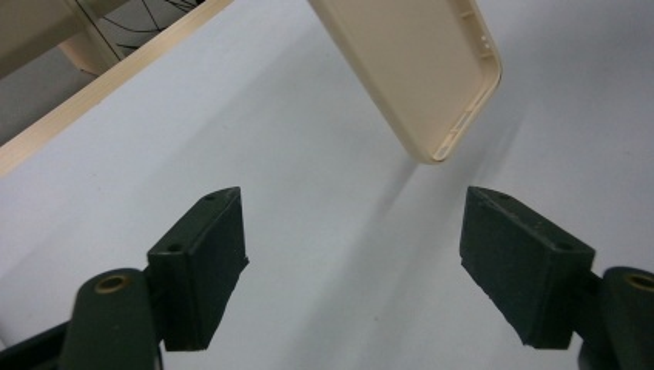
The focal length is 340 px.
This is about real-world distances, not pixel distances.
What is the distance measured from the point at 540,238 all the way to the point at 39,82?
8.206 ft

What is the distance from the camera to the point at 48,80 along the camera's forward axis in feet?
6.052

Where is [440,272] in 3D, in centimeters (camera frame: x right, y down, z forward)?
(6.3, 4.8, 18.6)

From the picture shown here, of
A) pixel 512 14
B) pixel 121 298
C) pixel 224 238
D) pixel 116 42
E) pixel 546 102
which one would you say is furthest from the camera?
pixel 116 42

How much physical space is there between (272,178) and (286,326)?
0.354 ft

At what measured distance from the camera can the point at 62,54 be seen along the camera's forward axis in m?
1.991

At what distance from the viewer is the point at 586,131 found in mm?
227

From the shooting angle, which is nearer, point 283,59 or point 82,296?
point 82,296

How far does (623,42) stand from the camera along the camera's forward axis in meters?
0.270

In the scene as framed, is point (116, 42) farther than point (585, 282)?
Yes

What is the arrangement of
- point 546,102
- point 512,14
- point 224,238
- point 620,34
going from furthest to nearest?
point 512,14 > point 620,34 > point 546,102 > point 224,238

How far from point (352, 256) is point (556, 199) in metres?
0.128

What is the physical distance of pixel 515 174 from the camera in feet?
0.707

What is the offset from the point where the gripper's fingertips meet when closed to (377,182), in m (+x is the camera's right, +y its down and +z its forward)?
(0.025, -0.009, 0.117)

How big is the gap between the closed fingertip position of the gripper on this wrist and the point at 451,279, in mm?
101

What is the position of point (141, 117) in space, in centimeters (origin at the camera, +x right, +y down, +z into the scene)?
(-18.1, -6.6, 32.5)

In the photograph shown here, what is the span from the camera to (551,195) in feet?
0.665

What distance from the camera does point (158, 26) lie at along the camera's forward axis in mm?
1891

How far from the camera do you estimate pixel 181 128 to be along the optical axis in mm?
304

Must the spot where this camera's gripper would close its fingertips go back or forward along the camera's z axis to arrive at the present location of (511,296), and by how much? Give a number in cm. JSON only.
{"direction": "back", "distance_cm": 3.3}

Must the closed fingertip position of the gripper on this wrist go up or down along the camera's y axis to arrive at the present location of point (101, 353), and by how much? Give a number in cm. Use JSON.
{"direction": "down", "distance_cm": 1.7}

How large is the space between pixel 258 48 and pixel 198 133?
0.428ft

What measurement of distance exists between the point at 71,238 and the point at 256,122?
0.166m

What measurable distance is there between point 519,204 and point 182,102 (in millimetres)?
319

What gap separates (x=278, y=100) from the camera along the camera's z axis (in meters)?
0.303

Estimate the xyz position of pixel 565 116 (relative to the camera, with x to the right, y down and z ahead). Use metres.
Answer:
(0.171, -0.049, 0.237)

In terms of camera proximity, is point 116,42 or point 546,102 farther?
point 116,42
